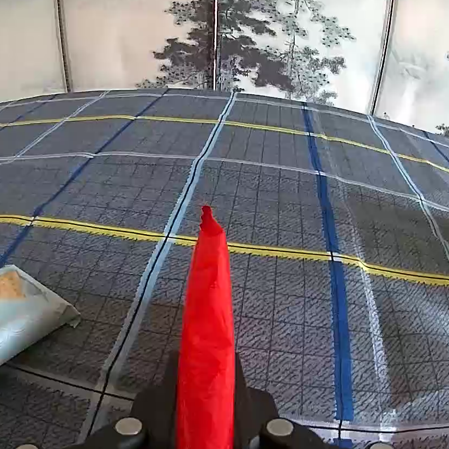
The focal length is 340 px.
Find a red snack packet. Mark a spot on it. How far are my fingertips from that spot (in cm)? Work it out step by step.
Where the fingertips would meet: at (204, 365), depth ≈ 12.9 cm
Red snack packet: at (208, 311), depth ≈ 10.0 cm
Ahead = object depth - fingertip depth = 10.0 - 12.9 = -2.9 cm
Right of the fingertips ≈ 0.1 cm
Down from the fingertips ≈ -2.5 cm
Total distance = √(ahead² + right² + down²) = √((-2.9)² + 0.1² + (-2.5)²) = 3.8 cm
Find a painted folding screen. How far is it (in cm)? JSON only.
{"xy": [263, 6], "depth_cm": 65.7}
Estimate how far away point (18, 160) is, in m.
0.300
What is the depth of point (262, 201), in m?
0.239
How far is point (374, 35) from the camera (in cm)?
67.0
